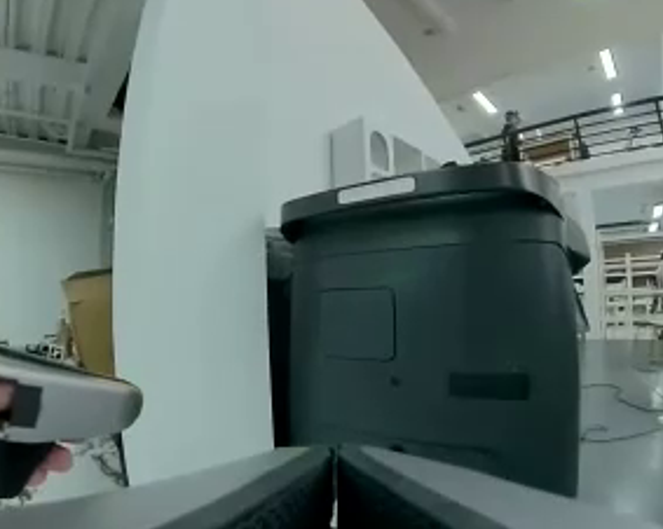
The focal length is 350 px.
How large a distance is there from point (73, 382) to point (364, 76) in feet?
8.490

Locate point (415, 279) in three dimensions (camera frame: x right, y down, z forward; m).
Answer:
(0.133, 0.024, 0.547)

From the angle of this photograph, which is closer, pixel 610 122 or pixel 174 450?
pixel 174 450

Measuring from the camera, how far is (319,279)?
2.139 feet

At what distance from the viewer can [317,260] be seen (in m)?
0.654

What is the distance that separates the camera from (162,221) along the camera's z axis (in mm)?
543

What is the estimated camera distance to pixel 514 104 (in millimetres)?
5034

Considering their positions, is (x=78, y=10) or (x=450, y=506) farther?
(x=78, y=10)

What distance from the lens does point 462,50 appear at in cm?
489.1

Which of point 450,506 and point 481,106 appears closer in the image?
point 450,506

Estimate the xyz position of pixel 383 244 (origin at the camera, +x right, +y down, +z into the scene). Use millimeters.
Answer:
(85, -33, 579)

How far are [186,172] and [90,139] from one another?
326.2 centimetres

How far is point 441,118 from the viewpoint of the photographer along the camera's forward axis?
315.8 centimetres

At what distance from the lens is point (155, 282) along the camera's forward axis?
52.9cm

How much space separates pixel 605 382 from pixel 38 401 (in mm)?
3467

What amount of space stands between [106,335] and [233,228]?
1.206 meters

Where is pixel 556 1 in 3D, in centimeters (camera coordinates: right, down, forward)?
(305.3, -368.9, 374.6)

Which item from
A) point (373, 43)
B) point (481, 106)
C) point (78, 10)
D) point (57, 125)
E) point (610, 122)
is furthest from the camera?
point (481, 106)

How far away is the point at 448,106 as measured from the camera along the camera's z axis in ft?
18.405

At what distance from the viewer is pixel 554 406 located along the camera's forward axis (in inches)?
17.56

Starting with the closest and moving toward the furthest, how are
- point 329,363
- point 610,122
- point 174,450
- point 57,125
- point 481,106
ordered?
point 174,450
point 329,363
point 57,125
point 610,122
point 481,106

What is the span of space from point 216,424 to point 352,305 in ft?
1.043

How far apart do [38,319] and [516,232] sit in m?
4.011
